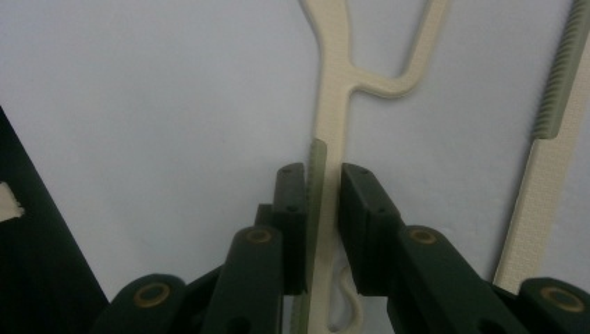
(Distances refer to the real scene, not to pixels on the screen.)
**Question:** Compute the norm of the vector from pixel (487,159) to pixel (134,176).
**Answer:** ~13.1 cm.

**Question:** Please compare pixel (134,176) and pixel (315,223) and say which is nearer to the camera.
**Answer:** Pixel (315,223).

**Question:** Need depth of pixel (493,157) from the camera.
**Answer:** ~10.8 cm.

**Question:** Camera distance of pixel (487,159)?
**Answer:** ~10.8 cm.

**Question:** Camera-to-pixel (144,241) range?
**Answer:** ~11.3 cm.

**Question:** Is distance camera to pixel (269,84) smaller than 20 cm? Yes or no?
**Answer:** Yes.

